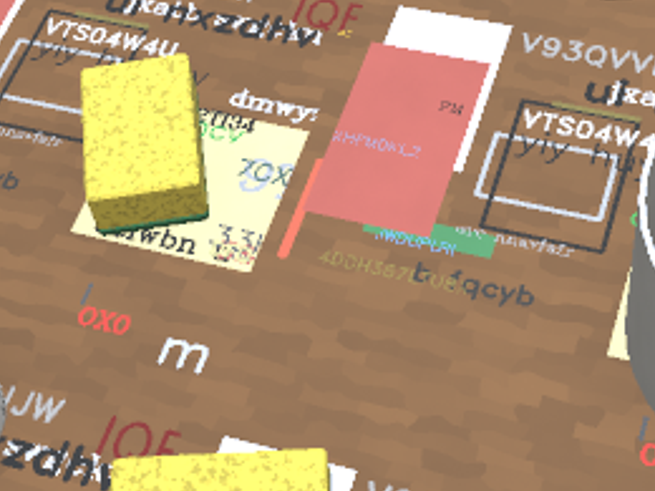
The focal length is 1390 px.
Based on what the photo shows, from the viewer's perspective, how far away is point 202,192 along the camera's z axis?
812mm

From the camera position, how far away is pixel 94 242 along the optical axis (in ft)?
2.72

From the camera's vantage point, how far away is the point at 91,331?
79.4 centimetres

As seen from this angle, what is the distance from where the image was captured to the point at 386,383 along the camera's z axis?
0.76m

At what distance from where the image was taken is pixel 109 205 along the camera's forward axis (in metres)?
0.81

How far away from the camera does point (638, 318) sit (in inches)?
27.74
